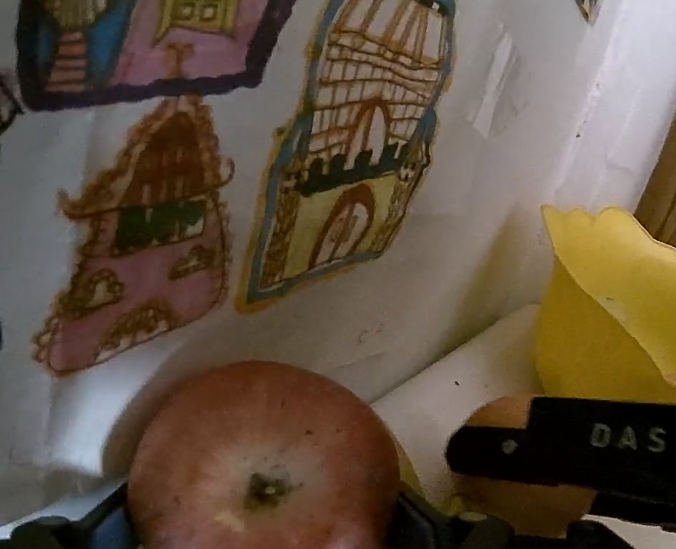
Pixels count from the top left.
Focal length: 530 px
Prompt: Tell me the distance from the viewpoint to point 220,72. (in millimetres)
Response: approx. 96 millimetres

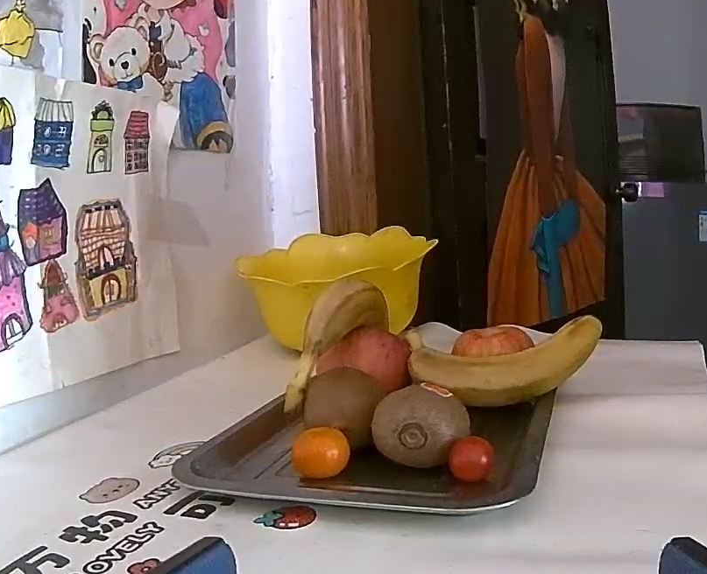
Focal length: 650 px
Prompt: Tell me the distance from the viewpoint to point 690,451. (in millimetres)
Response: approx. 346 millimetres

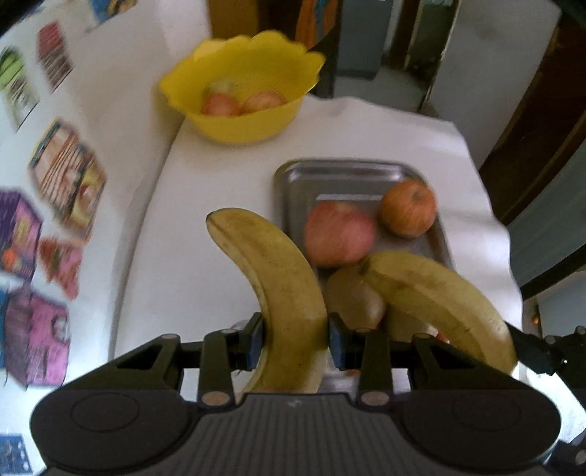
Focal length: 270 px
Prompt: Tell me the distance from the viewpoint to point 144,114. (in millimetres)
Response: approx. 281 millimetres

